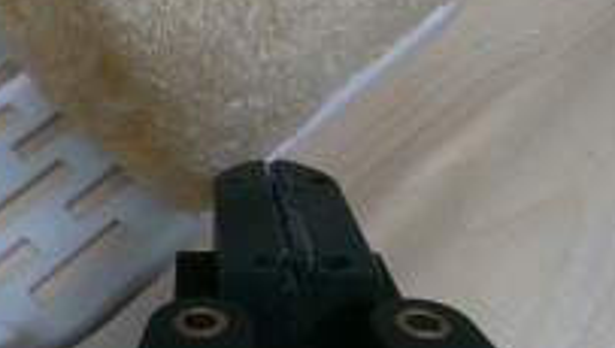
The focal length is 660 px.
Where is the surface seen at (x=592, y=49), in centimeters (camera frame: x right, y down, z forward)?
(6.8, -3.0, 17.1)

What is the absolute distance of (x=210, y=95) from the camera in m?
0.101

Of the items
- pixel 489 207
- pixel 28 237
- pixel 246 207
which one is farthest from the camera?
pixel 489 207

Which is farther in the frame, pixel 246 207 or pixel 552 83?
pixel 552 83

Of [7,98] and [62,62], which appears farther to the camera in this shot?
[7,98]

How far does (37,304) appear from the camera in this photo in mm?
119

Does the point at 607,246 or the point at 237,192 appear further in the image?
the point at 607,246

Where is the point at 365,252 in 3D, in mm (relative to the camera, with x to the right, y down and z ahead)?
(7, 10, 83)

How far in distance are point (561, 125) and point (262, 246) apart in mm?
102

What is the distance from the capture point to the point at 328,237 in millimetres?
86

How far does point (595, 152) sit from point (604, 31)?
36mm

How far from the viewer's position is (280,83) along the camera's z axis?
0.347 ft

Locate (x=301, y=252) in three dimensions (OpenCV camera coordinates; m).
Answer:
(-0.001, 0.010, 0.083)

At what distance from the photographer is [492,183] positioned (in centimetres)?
15.0

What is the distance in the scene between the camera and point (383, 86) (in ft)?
0.512

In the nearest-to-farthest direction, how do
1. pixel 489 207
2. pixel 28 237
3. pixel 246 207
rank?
1. pixel 246 207
2. pixel 28 237
3. pixel 489 207

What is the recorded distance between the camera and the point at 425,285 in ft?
0.450

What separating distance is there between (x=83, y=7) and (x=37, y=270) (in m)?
0.056

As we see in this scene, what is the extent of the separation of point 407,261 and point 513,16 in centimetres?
7.2

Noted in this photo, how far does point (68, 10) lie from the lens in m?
0.095

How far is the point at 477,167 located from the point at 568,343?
40 millimetres

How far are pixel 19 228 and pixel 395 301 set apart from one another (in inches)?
3.22

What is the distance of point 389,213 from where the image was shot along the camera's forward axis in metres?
0.142
